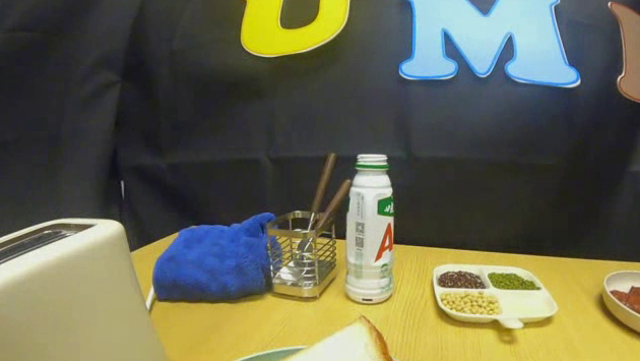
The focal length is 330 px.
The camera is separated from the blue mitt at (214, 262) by 0.41 metres.
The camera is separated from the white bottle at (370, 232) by 0.38 metres.
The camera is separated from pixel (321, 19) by 0.68 metres.
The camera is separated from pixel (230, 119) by 0.76 metres.
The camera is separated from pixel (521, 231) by 0.57 metres.
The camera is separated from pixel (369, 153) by 0.65 metres.
